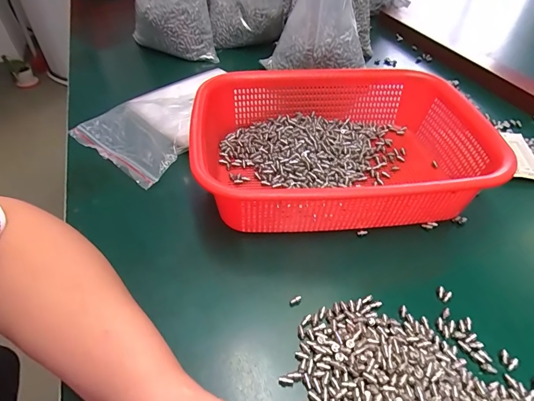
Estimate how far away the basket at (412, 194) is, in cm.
36.6
